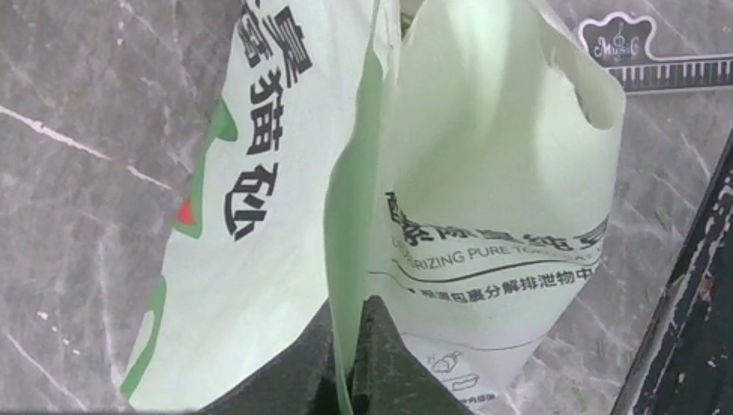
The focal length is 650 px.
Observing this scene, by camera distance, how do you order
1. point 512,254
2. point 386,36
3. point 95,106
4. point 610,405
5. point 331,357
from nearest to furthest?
point 331,357, point 386,36, point 512,254, point 610,405, point 95,106

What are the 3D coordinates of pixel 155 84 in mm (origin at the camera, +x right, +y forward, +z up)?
(-130, 405, 75)

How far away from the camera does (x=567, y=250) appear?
164 millimetres

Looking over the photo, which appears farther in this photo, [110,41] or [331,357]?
[110,41]

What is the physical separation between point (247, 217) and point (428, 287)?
2.14 inches

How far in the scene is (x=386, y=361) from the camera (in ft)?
0.321

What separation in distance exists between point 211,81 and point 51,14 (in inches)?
4.51

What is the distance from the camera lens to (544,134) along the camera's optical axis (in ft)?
0.473

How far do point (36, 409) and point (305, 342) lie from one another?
1.129 ft

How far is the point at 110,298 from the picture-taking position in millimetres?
388

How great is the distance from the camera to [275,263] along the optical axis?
0.561 ft

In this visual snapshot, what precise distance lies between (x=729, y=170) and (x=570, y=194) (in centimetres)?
27.4

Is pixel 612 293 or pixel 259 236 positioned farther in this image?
pixel 612 293

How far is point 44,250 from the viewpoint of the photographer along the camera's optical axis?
396 millimetres

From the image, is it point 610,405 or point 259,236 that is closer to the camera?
point 259,236

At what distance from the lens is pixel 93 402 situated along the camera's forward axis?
0.380m

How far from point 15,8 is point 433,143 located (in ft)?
1.229

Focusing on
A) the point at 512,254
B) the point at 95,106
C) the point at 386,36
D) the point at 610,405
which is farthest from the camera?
the point at 95,106

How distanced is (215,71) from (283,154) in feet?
0.811

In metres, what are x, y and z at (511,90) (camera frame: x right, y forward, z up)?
(0.033, 0.145, 0.026)

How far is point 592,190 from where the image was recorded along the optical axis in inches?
5.86

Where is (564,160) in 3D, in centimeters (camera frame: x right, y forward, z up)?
(4.5, 14.5, 1.1)

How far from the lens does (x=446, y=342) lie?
19.2cm
